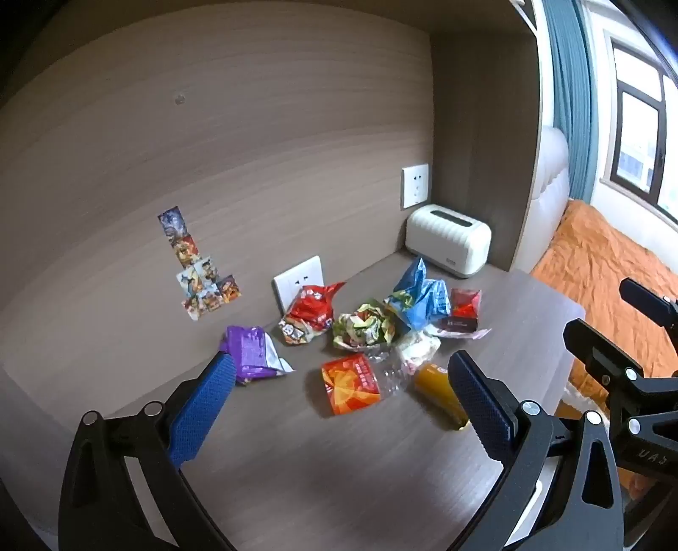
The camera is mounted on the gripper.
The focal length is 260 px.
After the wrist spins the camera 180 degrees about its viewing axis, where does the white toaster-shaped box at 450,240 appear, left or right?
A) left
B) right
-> A
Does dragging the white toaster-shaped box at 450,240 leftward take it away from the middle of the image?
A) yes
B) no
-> B
